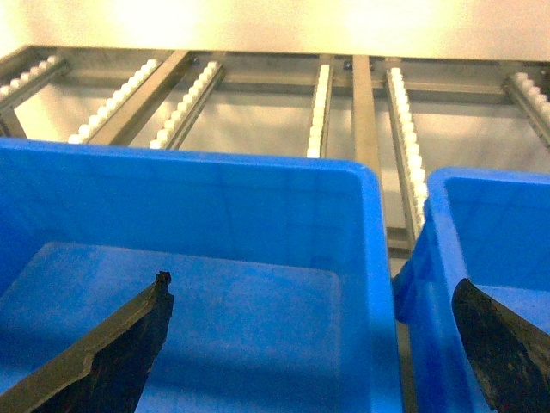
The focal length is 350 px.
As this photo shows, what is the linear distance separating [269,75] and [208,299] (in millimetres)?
690

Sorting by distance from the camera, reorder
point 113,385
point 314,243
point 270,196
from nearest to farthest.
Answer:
point 113,385
point 270,196
point 314,243

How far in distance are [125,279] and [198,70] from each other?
67.1 centimetres

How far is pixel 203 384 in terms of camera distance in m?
0.34

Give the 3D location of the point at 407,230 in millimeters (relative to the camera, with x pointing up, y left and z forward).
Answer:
(-22, -186, 502)

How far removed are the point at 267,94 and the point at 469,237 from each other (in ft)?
2.29

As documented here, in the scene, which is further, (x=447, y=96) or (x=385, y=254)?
(x=447, y=96)

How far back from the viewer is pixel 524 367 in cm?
7.3

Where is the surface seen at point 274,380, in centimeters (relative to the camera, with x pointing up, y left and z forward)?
(-16.5, 0.6, 34.3)

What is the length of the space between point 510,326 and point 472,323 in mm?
15

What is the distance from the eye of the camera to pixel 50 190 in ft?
1.27

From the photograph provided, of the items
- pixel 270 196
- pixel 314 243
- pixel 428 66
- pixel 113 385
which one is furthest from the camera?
pixel 428 66

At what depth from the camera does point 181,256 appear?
0.44 meters

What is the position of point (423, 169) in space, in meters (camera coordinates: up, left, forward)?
(0.081, -0.250, 0.602)

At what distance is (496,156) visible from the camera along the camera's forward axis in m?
0.92

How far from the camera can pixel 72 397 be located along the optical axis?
0.06 meters

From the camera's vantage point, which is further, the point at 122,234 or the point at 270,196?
the point at 122,234

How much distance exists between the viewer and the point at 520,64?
2.678ft

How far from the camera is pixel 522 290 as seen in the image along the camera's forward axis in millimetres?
397

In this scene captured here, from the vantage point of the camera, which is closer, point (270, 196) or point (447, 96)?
point (270, 196)

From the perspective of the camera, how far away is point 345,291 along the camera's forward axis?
37.1 centimetres

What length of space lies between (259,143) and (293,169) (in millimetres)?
717

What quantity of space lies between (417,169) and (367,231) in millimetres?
373
